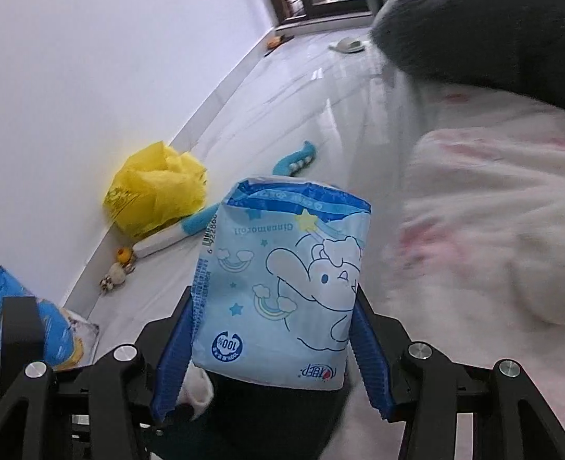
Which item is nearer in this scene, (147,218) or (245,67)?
(147,218)

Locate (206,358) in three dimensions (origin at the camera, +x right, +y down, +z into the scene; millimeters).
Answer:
(-25, 44, 100)

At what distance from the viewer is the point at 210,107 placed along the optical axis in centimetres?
135.0

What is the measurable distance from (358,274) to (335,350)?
0.03m

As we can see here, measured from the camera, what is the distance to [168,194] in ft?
2.86

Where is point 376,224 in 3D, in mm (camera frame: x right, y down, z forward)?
(224, -11, 743)

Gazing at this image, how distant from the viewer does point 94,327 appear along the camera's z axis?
76.3 centimetres

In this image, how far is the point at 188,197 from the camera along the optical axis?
910 millimetres

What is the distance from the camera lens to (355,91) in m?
1.18

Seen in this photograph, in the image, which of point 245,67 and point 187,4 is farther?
point 245,67

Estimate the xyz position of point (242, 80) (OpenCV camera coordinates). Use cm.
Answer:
(-21.1, -80.4, 158.3)

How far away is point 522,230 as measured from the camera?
0.15 m

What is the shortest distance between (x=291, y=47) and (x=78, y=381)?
2039 millimetres

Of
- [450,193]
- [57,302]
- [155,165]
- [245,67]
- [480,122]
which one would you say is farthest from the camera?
[245,67]

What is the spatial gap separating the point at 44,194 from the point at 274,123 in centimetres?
85.5

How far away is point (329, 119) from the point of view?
1091mm

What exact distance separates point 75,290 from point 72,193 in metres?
0.29

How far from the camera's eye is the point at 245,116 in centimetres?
129.8

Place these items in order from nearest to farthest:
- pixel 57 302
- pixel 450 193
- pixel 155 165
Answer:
pixel 450 193
pixel 57 302
pixel 155 165

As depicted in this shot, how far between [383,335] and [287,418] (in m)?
0.26

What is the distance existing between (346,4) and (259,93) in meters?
1.10

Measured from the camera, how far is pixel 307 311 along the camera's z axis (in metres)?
0.10

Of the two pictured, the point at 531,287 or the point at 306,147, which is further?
the point at 306,147
